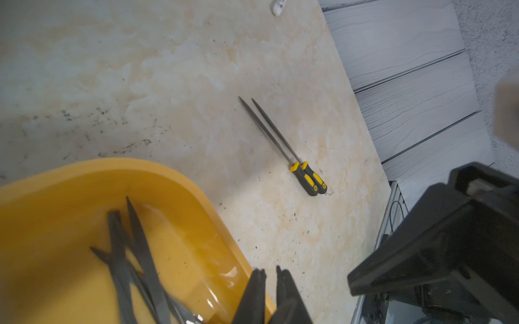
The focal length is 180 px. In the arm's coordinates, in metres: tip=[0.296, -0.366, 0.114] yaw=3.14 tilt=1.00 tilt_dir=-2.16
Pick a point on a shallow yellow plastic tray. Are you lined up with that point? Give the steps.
Shallow yellow plastic tray: pixel (56, 287)
Spot straight below the gripper: (224, 261)
Offset right in the image ~ -0.083 m
Offset up in the image ~ -0.010 m
Image right, in the arm's axes = (cos(yaw), sin(yaw)) = (cos(3.14), sin(3.14)) = (-1.000, 0.002)
Image up, in the arm's axes = (-sin(yaw), cos(yaw)) = (-0.002, -1.000)
Move = offset right * image right + offset up * image up = -0.083 * (-1.000, 0.002) + (-0.010) * (-0.002, -1.000) = (0.083, 0.010) m
Target = tip + move = (0.296, -0.366) + (0.083, 0.010) = (0.379, -0.356) m
Distance to move = sqrt(0.083**2 + 0.010**2) = 0.084 m
Lined up (within 0.02 m)? 0.084 >= 0.02, so no
